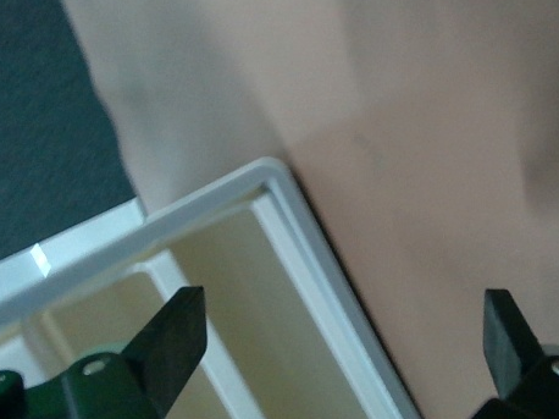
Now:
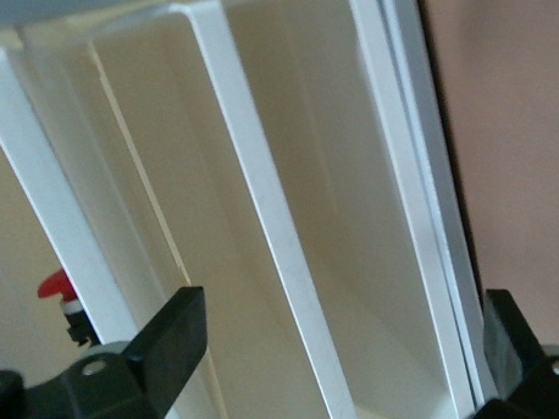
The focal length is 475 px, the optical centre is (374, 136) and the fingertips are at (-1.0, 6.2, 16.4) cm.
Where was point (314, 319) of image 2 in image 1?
out of view
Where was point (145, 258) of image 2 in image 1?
out of view
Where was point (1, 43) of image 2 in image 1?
[20, 331]
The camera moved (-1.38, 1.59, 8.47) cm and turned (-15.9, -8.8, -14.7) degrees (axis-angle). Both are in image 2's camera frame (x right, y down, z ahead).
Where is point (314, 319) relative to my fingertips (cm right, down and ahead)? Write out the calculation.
Match in image 1: out of view, so can't triangulate
Depth ≈ 20.3 cm
Right of the camera = (x - centre x) * depth / focal length = (314 - 374) * 20.3 / 475 = -2.6 cm
Down from the camera = (y - centre y) * depth / focal length = (319 - 136) * 20.3 / 475 = 7.8 cm
From the fingertips = (right, down, depth) - fingertips = (-2.6, 7.8, 20.3) - (-1.0, 6.2, 16.4) = (-1.6, 1.6, 3.9) cm
If I closed now, would that point be between the fingertips? no
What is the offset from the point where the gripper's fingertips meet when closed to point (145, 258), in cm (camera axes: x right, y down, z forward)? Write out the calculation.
Match in image 1: out of view, so can't triangulate
Depth ≈ 21.2 cm
Right of the camera = (x - centre x) * depth / focal length = (145 - 374) * 21.2 / 475 = -10.2 cm
Down from the camera = (y - centre y) * depth / focal length = (258 - 136) * 21.2 / 475 = 5.4 cm
From the fingertips = (right, down, depth) - fingertips = (-10.2, 5.4, 21.2) - (-1.0, 6.2, 16.4) = (-9.2, -0.8, 4.8) cm
If I closed now, would that point be between the fingertips? no
